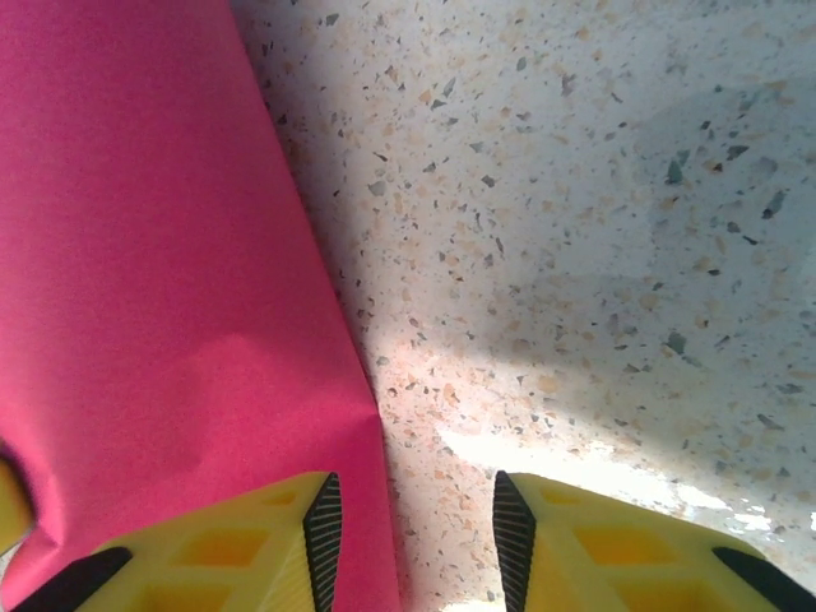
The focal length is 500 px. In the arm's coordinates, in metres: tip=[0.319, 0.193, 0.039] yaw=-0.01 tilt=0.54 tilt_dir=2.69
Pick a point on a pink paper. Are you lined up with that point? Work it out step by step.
Pink paper: at (259, 402)
Where the gripper would land: (478, 427)
Error right in the image: about -0.047 m
Error up in the image: about 0.006 m
Image right, in the arm's axes = (cos(yaw), sin(yaw)) = (cos(-0.01), sin(-0.01)) = (1.000, -0.010)
Image up, in the arm's axes = (-sin(yaw), cos(yaw)) = (0.010, 1.000)
Move = error right * image right + error up * image up = -0.047 * (1.000, -0.010) + 0.006 * (0.010, 1.000) = (-0.047, 0.006) m
Goal = tip + move = (0.319, 0.193) + (-0.047, 0.006) = (0.272, 0.199) m
Length of the move = sqrt((-0.047)^2 + 0.006^2) = 0.047 m
Lined up (within 0.02 m)? 0.047 >= 0.02, so no
